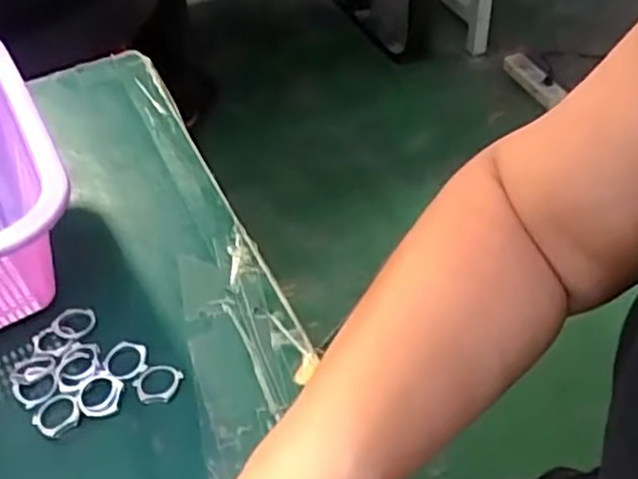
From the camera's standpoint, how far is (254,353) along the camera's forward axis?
35.5 centimetres

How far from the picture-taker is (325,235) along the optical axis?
1.46 m

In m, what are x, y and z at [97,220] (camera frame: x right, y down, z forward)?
(-0.139, -0.012, 0.436)

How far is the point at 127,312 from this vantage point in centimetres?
38.2

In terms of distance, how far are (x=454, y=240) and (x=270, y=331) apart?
107 millimetres

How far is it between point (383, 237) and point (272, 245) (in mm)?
241

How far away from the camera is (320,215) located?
1464 millimetres

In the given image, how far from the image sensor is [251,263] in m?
0.40

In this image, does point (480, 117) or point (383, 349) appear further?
point (480, 117)

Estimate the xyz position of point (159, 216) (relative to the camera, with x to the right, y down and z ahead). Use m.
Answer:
(-0.100, -0.014, 0.436)

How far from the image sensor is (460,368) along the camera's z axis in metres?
0.30

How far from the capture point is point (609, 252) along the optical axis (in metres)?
0.30

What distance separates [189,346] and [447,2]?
6.055 ft

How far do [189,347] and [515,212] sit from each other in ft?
0.58

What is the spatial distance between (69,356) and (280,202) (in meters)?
1.10

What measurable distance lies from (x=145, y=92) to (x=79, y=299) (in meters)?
0.20

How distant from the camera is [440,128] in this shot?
5.497 feet

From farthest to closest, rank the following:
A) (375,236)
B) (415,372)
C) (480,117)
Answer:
(480,117) → (375,236) → (415,372)

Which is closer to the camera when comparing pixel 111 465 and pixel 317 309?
pixel 111 465

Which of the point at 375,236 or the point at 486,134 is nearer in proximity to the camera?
the point at 375,236

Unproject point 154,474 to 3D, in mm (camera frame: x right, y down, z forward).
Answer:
(-75, 107, 317)

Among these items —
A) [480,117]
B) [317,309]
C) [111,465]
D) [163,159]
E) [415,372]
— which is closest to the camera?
[415,372]

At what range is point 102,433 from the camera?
1.088 feet
